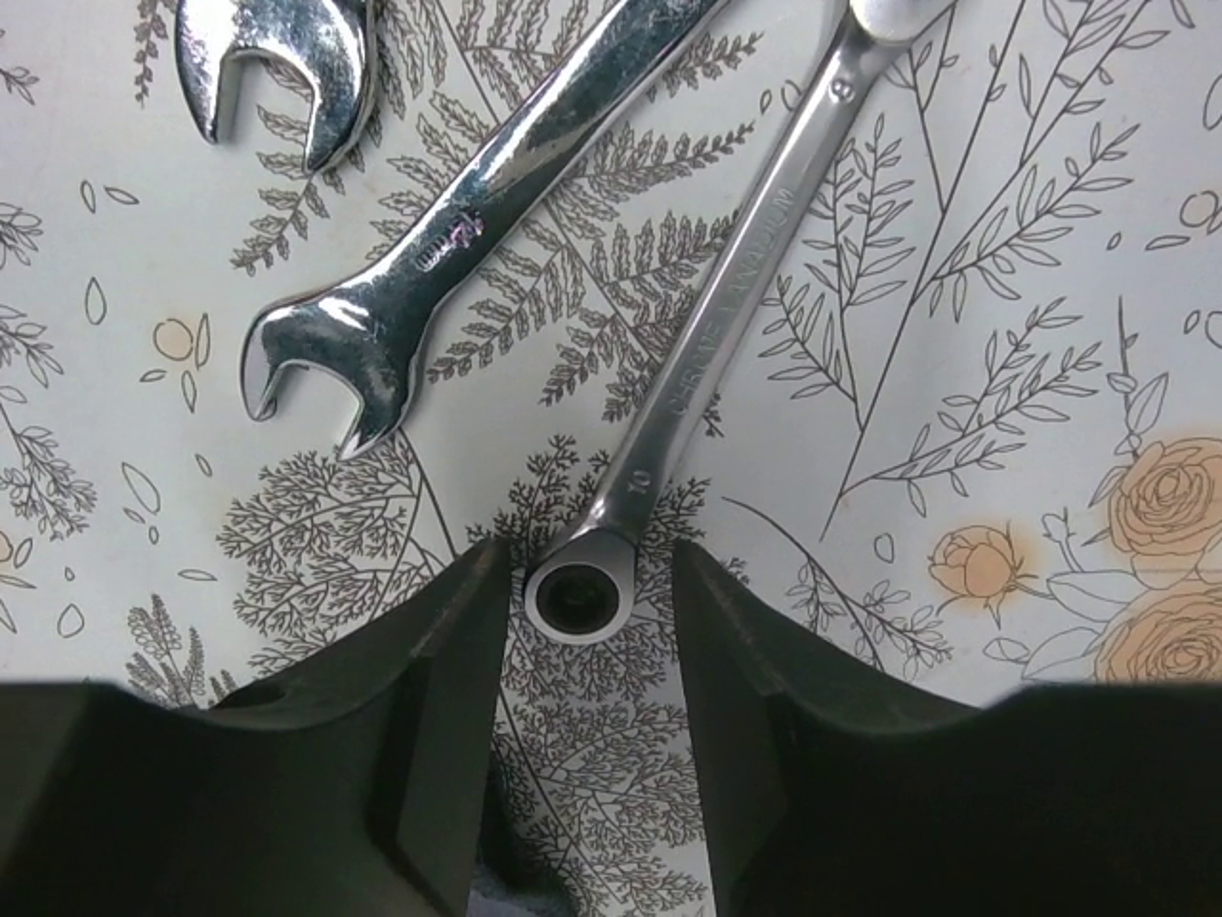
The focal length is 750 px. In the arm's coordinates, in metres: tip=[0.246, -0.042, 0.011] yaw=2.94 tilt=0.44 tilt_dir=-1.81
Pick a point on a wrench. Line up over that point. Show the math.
Wrench: pixel (579, 591)
Where the gripper would land: (589, 555)
Error right in the image ≈ -0.002 m
Error up in the image ≈ -0.004 m
Image right, in the arm's axes = (cos(yaw), sin(yaw)) = (cos(2.94), sin(2.94)) = (-0.980, 0.200)
Image up, in the arm's axes = (-sin(yaw), cos(yaw)) = (-0.200, -0.980)
Move = error right × image right + error up × image up = -0.002 × (-0.980, 0.200) + (-0.004) × (-0.200, -0.980) = (0.003, 0.004) m
New position = tip + move = (0.246, -0.042) + (0.003, 0.004) = (0.249, -0.038) m
Length of the move = √(0.003² + 0.004²) = 0.005 m
Lined up before moving (within 0.02 m)? 0.005 < 0.02, so yes
